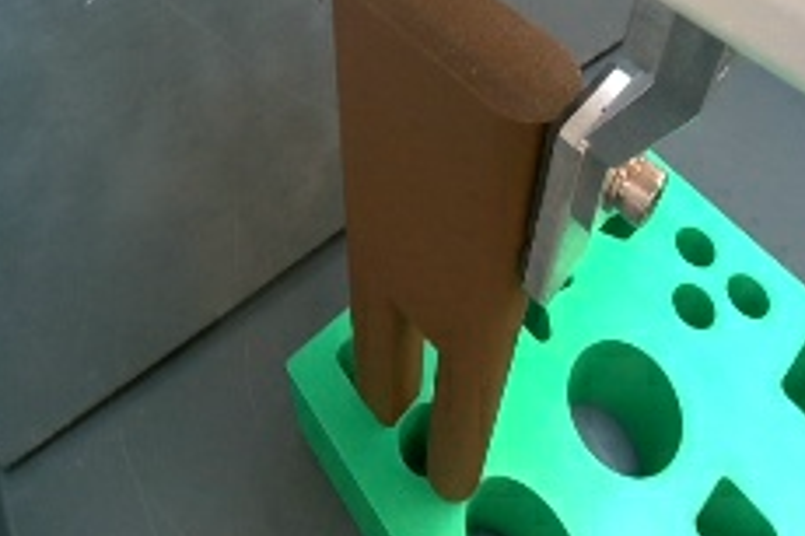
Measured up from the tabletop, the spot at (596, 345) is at 5 cm.
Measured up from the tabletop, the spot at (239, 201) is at 4 cm.
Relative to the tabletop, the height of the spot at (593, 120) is 20 cm.
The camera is 27 cm above the tabletop.
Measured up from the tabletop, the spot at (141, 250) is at 5 cm.
